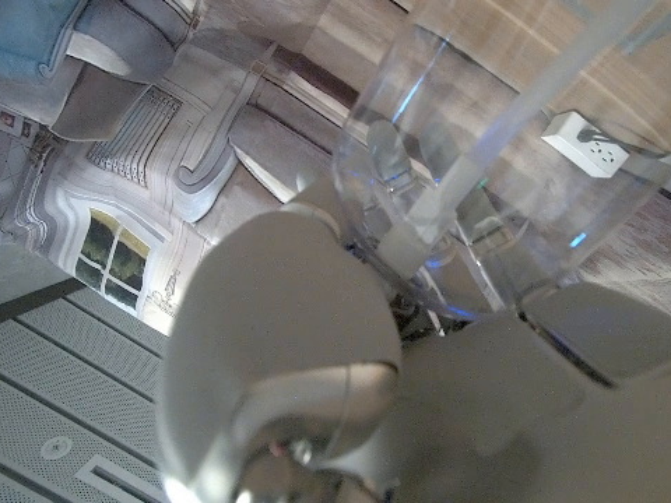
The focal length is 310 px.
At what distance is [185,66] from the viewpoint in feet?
2.170

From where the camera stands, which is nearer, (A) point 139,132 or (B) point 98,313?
(A) point 139,132

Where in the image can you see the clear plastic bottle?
(505, 126)

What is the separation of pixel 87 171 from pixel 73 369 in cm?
102.6

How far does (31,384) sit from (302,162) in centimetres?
134.2

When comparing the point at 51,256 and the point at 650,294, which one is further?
the point at 51,256

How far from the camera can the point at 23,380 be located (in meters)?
1.206

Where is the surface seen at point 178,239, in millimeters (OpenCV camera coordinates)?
(-331, -22, 693)

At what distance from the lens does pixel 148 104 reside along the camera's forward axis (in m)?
0.663

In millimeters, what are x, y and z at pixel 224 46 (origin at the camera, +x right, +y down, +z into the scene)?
(-215, -370, 646)

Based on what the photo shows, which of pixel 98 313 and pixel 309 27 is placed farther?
pixel 98 313

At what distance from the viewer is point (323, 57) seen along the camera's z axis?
0.592m

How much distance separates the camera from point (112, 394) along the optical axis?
4.291 feet

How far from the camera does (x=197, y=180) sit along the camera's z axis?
0.627 metres

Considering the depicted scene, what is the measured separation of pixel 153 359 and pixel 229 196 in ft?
4.066

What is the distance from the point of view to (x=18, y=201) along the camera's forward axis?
748mm

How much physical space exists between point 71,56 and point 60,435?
3.638ft

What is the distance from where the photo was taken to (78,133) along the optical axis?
703 millimetres
